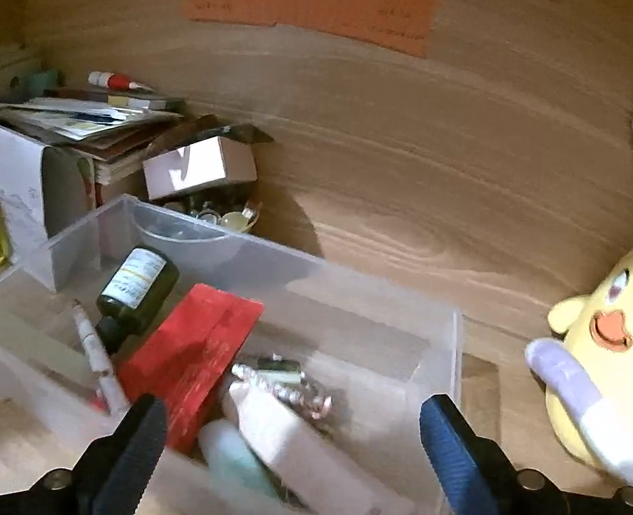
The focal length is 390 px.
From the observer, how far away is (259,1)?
27.3 cm

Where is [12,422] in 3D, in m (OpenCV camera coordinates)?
(-0.190, 0.098, 0.172)

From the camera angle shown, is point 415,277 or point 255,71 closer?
point 255,71

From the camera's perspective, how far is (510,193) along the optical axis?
290mm

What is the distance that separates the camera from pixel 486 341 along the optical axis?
0.33 metres

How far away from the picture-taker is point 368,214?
0.34 meters

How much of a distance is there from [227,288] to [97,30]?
12.60 inches

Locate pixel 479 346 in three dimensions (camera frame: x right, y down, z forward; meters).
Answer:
(0.149, 0.077, 0.323)

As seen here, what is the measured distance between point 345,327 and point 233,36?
26.0 cm

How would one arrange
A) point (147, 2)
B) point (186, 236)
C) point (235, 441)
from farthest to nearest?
point (147, 2) > point (186, 236) > point (235, 441)

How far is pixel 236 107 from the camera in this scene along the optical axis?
325mm

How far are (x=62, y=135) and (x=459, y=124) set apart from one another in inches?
11.75

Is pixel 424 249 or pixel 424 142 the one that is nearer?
pixel 424 142

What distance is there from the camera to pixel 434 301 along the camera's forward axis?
0.24m

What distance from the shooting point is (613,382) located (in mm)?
184

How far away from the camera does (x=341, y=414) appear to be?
238 mm

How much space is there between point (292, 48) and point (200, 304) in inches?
8.53

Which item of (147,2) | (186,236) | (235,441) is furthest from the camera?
(147,2)

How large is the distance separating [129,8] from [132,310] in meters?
0.30

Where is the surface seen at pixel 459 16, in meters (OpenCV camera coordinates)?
(0.109, -0.184, 0.238)

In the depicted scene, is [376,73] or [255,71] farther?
[255,71]

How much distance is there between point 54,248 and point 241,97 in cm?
20.2

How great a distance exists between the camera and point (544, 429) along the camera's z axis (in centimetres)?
25.1
